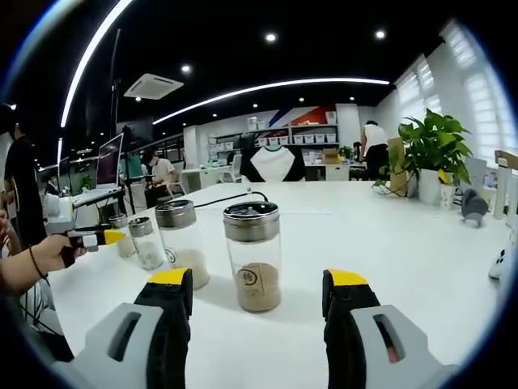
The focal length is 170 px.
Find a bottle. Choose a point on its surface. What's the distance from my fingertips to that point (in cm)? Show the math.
Where the fingertips would meet: at (271, 264), depth ~ 12.8 cm
Bottle: at (254, 255), depth ~ 14.8 cm
Forward = object depth - fingertip depth = 14.8 - 12.8 = 2.0 cm
Right of the fingertips ~ -1.4 cm
Down from the fingertips ~ 0.0 cm
Total distance = sqrt(forward**2 + right**2 + down**2) = sqrt(2.0**2 + (-1.4)**2 + 0.0**2) = 2.4 cm
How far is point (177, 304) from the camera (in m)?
0.065
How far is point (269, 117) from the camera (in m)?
5.072
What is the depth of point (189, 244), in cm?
19.5
